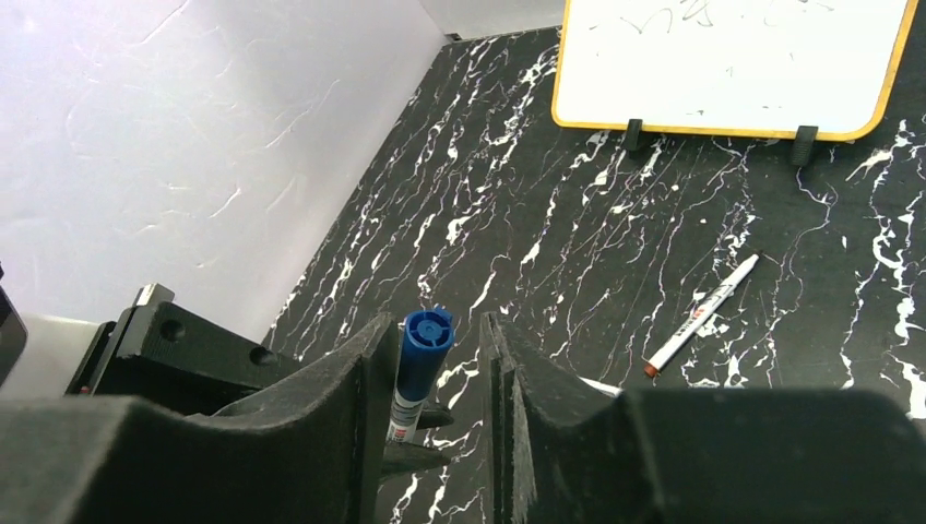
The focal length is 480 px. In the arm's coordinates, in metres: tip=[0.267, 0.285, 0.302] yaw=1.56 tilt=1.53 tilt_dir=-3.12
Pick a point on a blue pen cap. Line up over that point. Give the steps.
Blue pen cap: pixel (429, 324)
Going straight down, the gripper lands at: (667, 483)
Gap right in the picture ≈ 0.015 m (measured parallel to the ground, though from here the point appears left of the landing spot)
Gap up in the picture ≈ -0.017 m (measured parallel to the ground, though from here the point appears above the landing spot)
Picture right, in the arm's axes = (cos(yaw), sin(yaw)) = (cos(1.56), sin(1.56)) = (0.011, 1.000)
Picture up, in the arm's axes = (-sin(yaw), cos(yaw)) = (-1.000, 0.011)
Move = gap right * picture right + gap up * picture up = 0.015 * (0.011, 1.000) + (-0.017) * (-1.000, 0.011) = (0.017, 0.015) m
Goal = tip + move = (0.267, 0.285) + (0.017, 0.015) = (0.284, 0.300) m
Length of the move = sqrt(0.017^2 + 0.015^2) = 0.023 m
Already lined up (within 0.02 m)? 0.023 >= 0.02, so no
